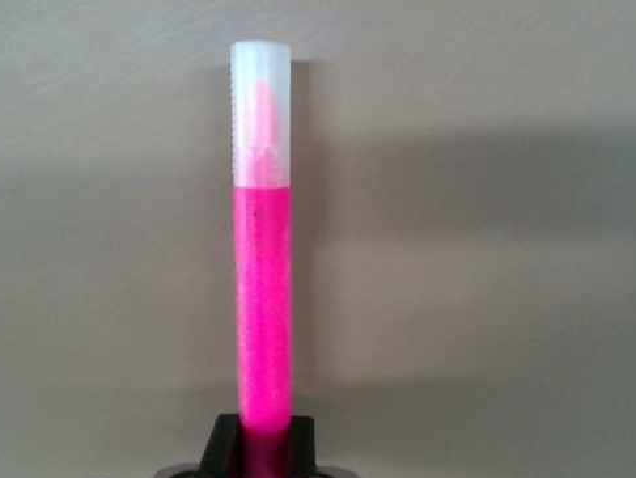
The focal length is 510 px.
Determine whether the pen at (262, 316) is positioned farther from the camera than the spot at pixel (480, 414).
Nope
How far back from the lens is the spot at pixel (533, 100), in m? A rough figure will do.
Approx. 0.14 metres
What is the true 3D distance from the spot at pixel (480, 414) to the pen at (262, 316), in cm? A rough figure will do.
Approx. 9 centimetres
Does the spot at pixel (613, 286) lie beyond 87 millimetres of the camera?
Yep
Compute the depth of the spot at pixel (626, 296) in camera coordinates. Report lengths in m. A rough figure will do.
Approx. 0.16 metres
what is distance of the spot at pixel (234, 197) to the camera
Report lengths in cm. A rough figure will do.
Approx. 14 centimetres
